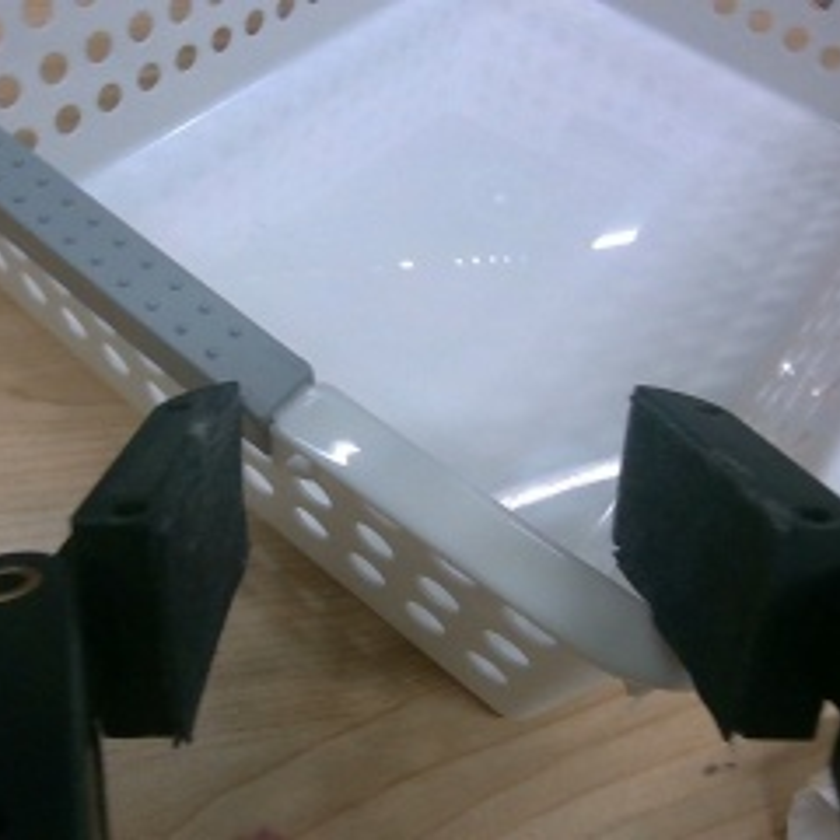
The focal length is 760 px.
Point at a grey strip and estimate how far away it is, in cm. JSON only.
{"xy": [159, 306], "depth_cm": 11.0}
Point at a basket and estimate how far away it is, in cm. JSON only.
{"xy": [439, 215], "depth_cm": 23.8}
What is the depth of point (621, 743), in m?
0.162
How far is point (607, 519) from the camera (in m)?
0.189
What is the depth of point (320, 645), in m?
0.166
